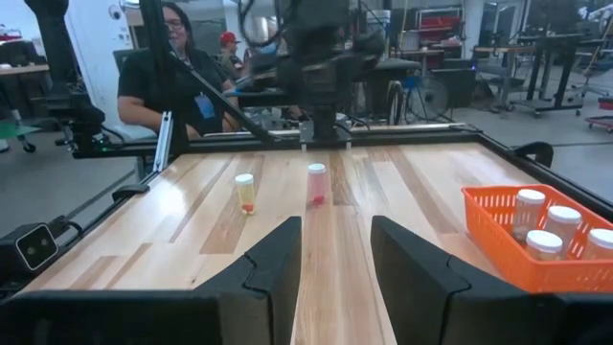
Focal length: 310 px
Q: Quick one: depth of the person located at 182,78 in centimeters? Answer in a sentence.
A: The camera is 70.4 centimeters from the person located at 182,78.
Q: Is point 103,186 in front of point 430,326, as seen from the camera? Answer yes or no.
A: no
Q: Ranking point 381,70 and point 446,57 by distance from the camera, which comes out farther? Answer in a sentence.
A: That's point 446,57.
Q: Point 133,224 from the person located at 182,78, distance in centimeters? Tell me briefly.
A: roughly 37.8 centimeters
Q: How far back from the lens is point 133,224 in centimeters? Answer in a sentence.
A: The camera is 47.0 centimeters from point 133,224.
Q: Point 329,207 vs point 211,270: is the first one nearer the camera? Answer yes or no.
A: no
